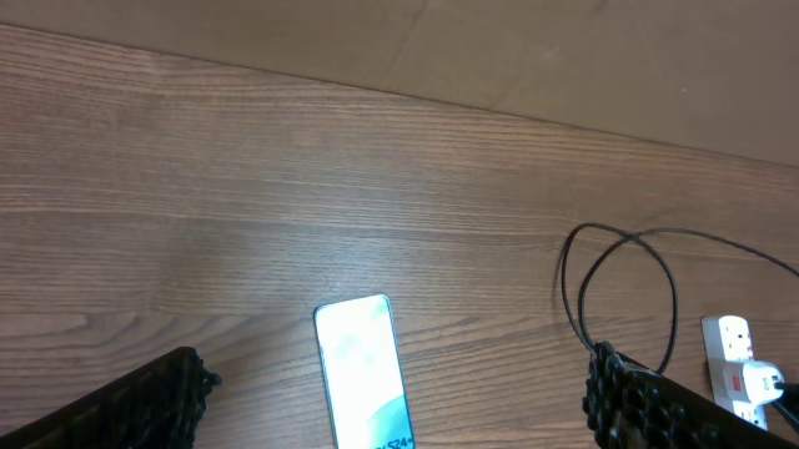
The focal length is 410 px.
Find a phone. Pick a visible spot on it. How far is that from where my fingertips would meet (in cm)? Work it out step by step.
Where the fingertips would meet: pixel (396, 368), depth ≈ 9.5 cm
Phone: pixel (367, 399), depth ≈ 39.1 cm
Forward = object depth − fingertip depth = 39.1 − 9.5 = 29.6 cm
Right of the fingertips ≈ -3.1 cm
Down from the fingertips ≈ 13.5 cm
Distance = √(forward² + right² + down²) = √(29.6² + (-3.1)² + 13.5²) = 32.7 cm
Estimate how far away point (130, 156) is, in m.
0.373
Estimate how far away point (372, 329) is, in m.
0.404
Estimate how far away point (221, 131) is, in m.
0.404
